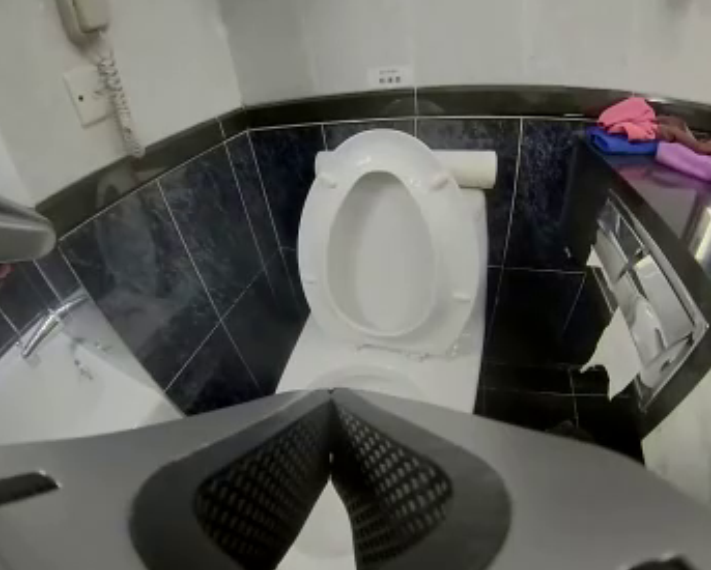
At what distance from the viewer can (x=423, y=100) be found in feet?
1.953

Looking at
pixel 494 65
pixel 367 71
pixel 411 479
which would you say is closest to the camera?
pixel 411 479

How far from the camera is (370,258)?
637 mm

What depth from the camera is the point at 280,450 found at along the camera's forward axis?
84 mm

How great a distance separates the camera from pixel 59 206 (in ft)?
1.158

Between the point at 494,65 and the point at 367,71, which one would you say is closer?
the point at 494,65

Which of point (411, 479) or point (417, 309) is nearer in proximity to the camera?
point (411, 479)

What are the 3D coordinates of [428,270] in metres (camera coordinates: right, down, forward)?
(0.135, -0.025, 0.580)

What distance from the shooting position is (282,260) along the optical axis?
42.02 inches

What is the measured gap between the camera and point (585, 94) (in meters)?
0.487

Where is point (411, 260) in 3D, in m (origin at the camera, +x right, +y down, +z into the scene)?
(0.108, -0.046, 0.601)

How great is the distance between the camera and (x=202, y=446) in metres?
0.067

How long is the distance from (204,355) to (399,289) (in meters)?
0.506

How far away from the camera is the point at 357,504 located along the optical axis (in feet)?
0.329

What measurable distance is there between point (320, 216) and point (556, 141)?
21.15 inches

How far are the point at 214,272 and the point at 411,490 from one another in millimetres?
763

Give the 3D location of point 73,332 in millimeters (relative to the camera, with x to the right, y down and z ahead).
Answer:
(-803, 173, 715)

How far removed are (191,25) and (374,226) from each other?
609 millimetres

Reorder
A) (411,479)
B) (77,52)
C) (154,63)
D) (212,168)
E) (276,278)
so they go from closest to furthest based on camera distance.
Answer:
(411,479) → (77,52) → (154,63) → (212,168) → (276,278)

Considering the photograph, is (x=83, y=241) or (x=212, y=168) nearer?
(x=83, y=241)

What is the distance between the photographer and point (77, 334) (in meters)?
0.693

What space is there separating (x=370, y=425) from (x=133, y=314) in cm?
61.3

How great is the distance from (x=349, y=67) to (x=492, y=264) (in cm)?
63.0
